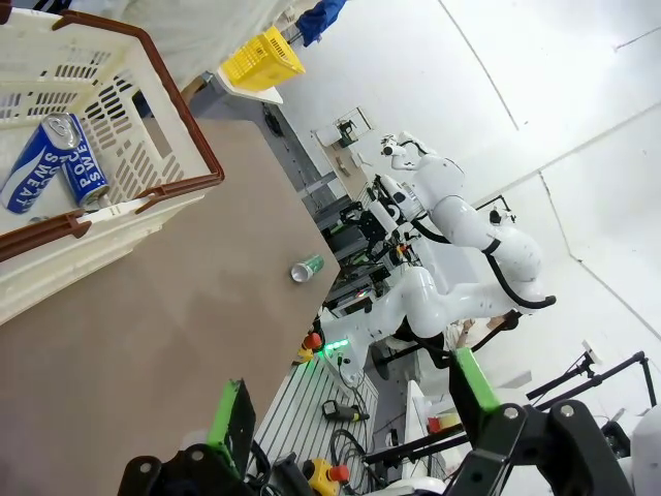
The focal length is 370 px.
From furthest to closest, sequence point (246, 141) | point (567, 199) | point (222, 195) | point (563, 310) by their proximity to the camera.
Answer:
point (567, 199) → point (563, 310) → point (246, 141) → point (222, 195)

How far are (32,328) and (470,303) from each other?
1011 mm

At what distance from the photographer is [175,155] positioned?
1.414 ft

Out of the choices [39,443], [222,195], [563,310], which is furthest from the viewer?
[563,310]

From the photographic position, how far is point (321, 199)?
4208 mm

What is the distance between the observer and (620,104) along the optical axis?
126.63 inches

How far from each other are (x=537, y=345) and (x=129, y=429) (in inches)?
143.54

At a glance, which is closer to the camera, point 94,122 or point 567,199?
point 94,122

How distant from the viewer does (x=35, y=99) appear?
1.142 feet

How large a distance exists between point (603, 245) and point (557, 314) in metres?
1.210

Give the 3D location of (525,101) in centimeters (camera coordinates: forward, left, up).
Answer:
(373.3, -225.2, 178.7)

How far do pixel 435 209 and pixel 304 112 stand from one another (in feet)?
13.868

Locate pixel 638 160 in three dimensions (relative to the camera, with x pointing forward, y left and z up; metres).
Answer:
(3.319, -3.690, 1.129)

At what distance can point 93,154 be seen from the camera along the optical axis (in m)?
0.428

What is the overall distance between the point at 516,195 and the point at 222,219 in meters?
4.152

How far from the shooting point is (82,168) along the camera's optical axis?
1.355 ft

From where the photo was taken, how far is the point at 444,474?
1.258 meters

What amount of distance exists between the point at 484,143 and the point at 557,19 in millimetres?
1888

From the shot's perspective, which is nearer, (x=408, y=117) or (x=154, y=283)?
(x=154, y=283)

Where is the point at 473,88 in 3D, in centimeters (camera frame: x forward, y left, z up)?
(391.3, -166.0, 196.2)

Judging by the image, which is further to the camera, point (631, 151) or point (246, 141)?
point (631, 151)

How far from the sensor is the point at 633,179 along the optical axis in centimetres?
341.7

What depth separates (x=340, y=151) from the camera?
301.4cm
